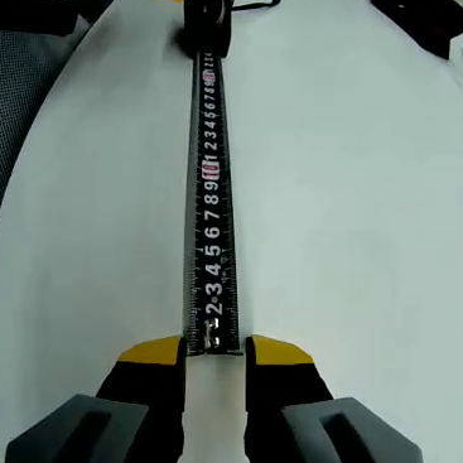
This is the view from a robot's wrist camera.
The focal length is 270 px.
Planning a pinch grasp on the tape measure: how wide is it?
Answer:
About 2.5 centimetres
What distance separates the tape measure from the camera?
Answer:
About 12.8 centimetres
